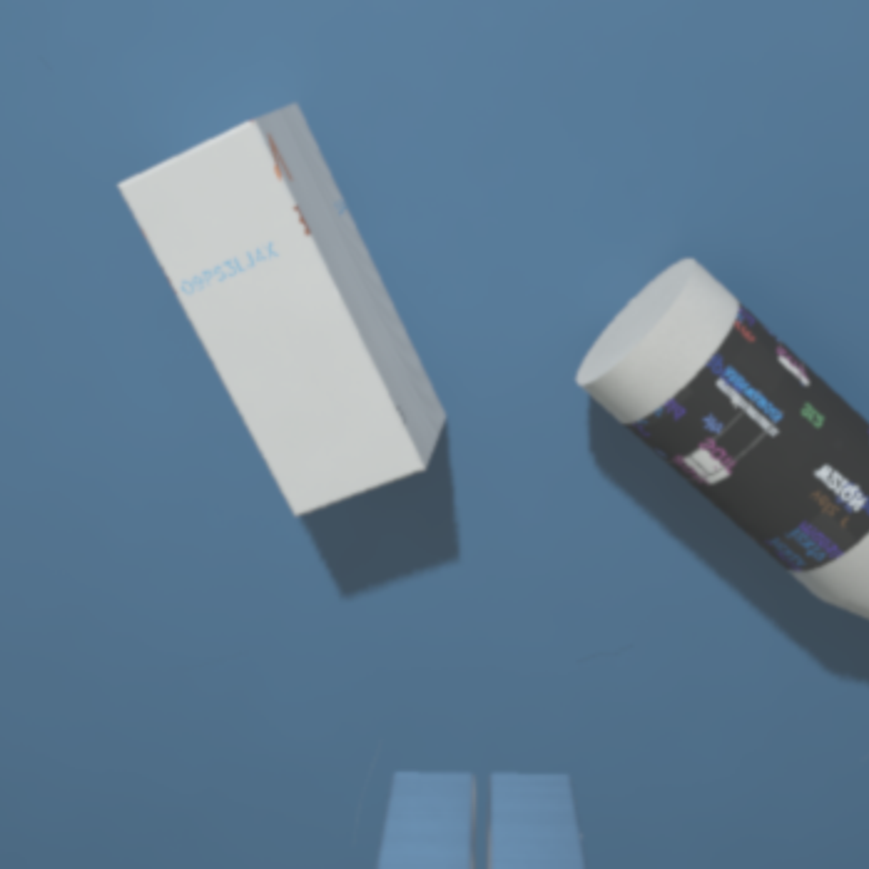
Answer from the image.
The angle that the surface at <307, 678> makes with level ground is 0 deg.
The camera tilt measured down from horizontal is 66 deg.
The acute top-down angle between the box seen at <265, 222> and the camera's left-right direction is 65 deg.
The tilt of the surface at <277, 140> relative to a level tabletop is 89 deg.
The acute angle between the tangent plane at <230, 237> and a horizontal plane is 0 deg.
